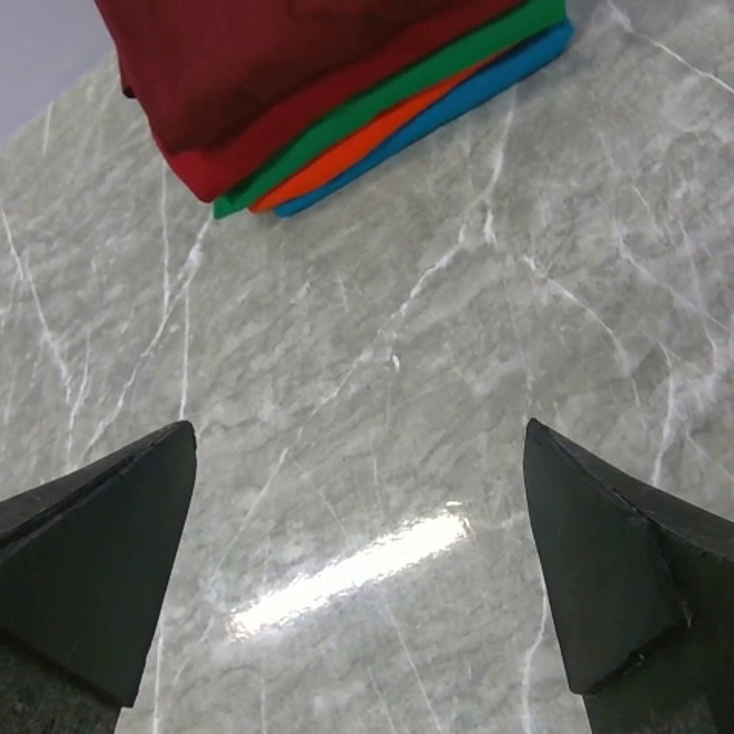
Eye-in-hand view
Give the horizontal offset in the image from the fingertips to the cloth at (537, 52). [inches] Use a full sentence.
Taken left-right from the claw, the cloth at (537, 52) is located 3.7 inches right.

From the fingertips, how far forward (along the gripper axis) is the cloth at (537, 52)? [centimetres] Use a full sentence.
Along the tool axis, the cloth at (537, 52) sits beyond the tool tip by 27.2 centimetres.

